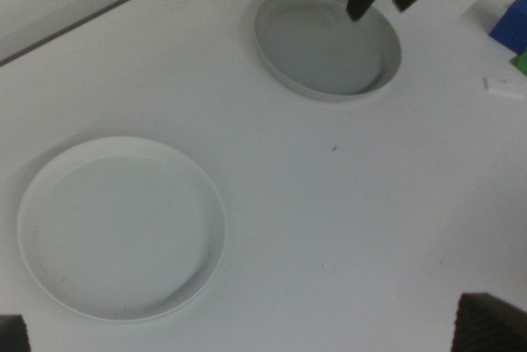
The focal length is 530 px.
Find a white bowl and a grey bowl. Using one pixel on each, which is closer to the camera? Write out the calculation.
White bowl: pixel (121, 229), depth ≈ 50.5 cm
Grey bowl: pixel (327, 49), depth ≈ 67.2 cm
Depths: 50.5 < 67.2
Closer: white bowl
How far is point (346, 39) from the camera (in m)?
0.685
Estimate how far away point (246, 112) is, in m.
0.607
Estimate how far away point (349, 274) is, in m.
0.525
